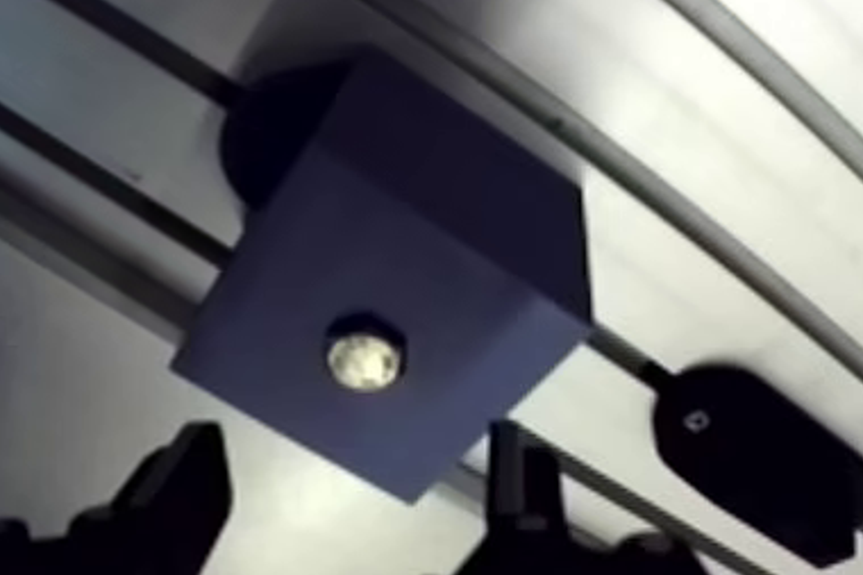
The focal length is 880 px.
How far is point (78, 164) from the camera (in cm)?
25.1
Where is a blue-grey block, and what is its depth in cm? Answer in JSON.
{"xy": [414, 221], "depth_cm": 17.9}
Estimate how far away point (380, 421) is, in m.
0.213
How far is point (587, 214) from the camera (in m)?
0.253
